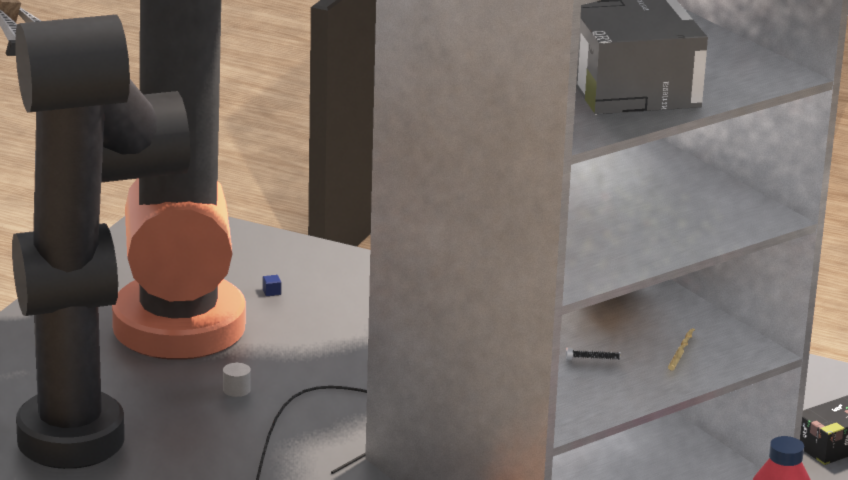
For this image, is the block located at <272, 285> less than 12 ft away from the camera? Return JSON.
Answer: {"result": true}
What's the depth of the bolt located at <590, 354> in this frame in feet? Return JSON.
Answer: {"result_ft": 7.7}
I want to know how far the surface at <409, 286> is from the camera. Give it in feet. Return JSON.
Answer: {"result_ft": 7.7}
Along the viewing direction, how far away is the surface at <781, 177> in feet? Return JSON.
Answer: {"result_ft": 7.7}
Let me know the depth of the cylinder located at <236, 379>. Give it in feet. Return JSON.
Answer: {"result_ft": 8.4}
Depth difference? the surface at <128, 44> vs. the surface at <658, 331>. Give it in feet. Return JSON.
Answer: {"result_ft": 9.2}
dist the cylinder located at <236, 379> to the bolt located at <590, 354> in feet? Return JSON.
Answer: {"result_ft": 1.3}
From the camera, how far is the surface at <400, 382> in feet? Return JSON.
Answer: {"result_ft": 7.8}
